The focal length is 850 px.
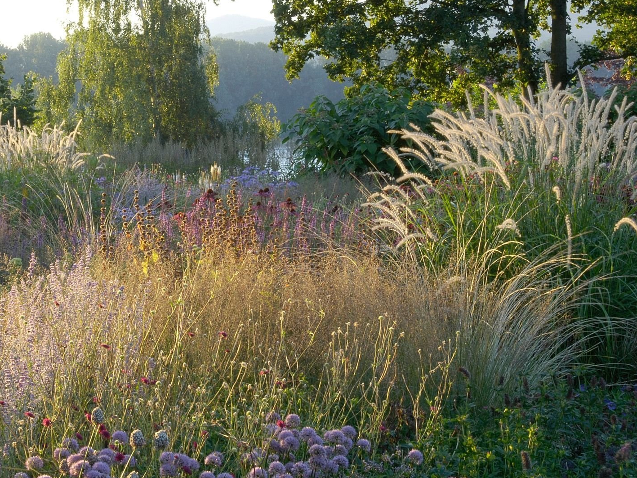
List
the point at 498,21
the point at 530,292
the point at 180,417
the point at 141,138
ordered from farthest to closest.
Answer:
the point at 141,138
the point at 498,21
the point at 530,292
the point at 180,417

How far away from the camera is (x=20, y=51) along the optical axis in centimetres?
6455

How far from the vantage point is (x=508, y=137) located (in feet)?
21.8

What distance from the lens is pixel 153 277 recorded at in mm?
4597

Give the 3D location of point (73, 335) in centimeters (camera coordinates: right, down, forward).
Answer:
(-106, 42, 360)

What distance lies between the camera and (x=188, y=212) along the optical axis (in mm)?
6307

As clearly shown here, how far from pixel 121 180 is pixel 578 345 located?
678 cm

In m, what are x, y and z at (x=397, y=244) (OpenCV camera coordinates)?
(0.49, 0.03, 5.59)

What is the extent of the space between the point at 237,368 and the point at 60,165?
21.0 ft

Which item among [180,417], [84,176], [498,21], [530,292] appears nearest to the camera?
[180,417]

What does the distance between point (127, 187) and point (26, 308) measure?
5.48 meters

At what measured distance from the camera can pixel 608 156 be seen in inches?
285

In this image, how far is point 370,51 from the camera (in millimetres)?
18022

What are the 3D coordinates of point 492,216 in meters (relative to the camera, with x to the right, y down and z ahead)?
(1.08, -0.15, 5.59)

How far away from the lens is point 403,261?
17.2 feet

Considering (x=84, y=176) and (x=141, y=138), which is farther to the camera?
(x=141, y=138)

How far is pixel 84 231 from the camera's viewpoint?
6.74 metres

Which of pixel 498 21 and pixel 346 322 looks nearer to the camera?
pixel 346 322

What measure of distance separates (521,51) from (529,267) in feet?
46.2

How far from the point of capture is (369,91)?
13323mm

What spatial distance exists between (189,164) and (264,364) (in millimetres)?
15166

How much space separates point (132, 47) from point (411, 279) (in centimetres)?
1866

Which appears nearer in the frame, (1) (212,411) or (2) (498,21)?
(1) (212,411)
